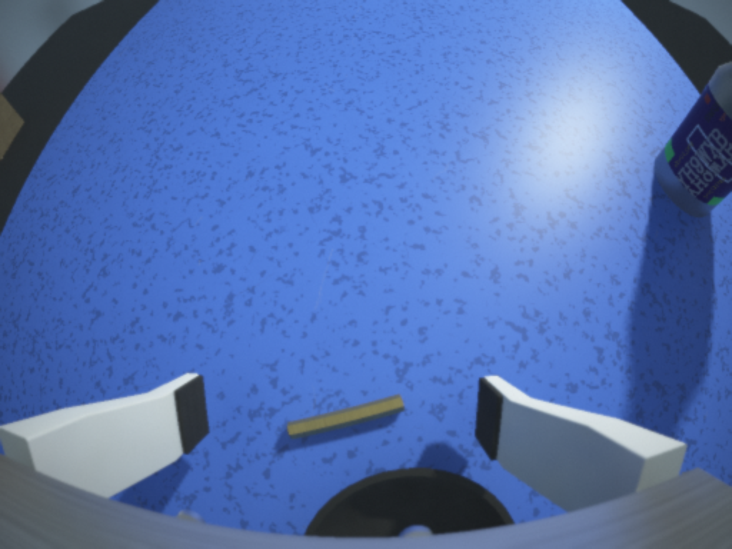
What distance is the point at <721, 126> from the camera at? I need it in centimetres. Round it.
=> 12
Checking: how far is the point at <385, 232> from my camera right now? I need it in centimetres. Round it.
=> 17
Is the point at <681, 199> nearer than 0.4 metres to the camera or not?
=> Yes.
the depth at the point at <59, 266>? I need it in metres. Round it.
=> 0.17
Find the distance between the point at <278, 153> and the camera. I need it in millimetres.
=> 193
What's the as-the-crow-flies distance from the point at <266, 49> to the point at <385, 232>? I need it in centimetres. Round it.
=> 20
